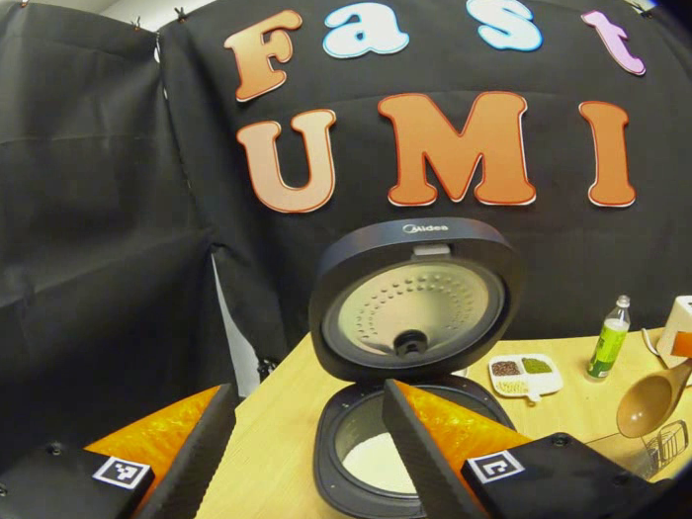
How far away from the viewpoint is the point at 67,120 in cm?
48.3

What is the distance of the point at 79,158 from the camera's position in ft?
1.780

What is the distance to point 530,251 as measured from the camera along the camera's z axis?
2.243ft

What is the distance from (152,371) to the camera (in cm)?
76.6

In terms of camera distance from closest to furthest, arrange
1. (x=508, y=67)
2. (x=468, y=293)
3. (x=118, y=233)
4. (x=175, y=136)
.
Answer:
(x=468, y=293)
(x=508, y=67)
(x=118, y=233)
(x=175, y=136)

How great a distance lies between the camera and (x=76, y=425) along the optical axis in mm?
450

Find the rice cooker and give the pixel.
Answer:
(373,478)

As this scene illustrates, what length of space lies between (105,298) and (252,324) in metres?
0.641

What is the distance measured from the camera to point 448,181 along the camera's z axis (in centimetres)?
69.7

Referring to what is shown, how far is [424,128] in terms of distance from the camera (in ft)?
2.196

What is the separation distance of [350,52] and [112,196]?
30.73 inches

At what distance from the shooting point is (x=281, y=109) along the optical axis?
801 mm

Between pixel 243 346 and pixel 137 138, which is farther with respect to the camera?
pixel 243 346

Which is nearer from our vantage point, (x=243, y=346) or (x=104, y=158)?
(x=104, y=158)

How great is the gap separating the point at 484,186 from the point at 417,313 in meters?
0.479

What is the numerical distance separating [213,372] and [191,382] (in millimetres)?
150

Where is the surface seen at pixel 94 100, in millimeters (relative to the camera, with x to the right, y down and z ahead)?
(-684, -514, 563)

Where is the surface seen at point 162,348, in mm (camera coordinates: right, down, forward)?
(-557, 322, 824)
